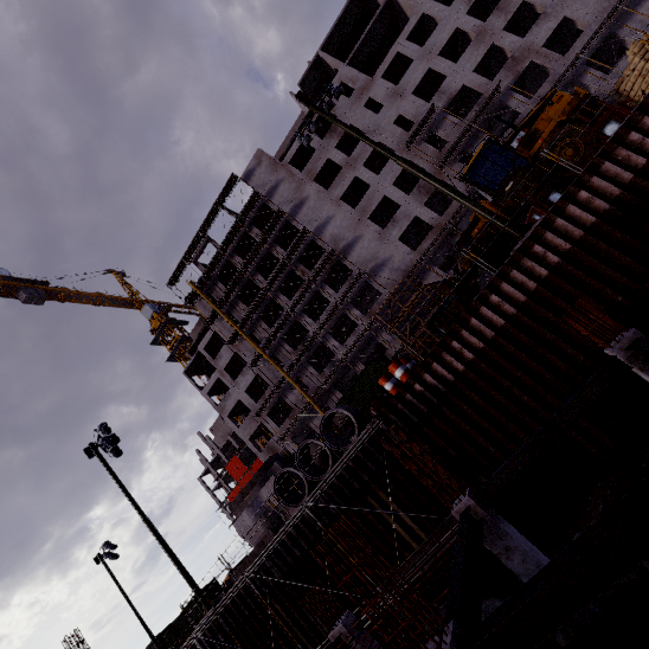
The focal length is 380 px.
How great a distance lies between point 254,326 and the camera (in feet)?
140

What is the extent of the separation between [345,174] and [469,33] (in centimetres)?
1714

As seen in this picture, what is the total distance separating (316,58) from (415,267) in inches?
1054

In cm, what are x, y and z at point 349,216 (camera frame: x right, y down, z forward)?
(267, -1143, 4068)

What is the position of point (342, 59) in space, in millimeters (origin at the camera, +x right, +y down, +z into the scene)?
(2156, -31469, 46691)

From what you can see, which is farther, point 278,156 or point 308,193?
point 278,156

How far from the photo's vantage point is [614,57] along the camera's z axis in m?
35.1

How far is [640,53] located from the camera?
12694 mm

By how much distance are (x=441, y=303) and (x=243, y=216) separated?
3585cm

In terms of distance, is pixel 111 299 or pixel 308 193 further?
pixel 111 299

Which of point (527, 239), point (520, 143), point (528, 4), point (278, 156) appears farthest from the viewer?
point (278, 156)

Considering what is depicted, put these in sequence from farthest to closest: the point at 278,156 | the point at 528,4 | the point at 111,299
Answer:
the point at 111,299, the point at 278,156, the point at 528,4

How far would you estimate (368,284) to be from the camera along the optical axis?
139 feet

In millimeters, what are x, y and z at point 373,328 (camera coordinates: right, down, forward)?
(5024, 437, 38966)

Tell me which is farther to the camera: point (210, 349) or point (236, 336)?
point (210, 349)

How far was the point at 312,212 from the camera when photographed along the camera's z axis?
139ft

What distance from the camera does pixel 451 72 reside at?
1475 inches

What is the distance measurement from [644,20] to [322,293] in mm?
34547

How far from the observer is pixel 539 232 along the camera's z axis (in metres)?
12.5

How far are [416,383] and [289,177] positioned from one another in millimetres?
36237

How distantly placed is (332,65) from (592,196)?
136 feet

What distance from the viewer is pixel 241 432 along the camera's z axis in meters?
44.5

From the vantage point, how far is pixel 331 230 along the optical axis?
41.4 meters
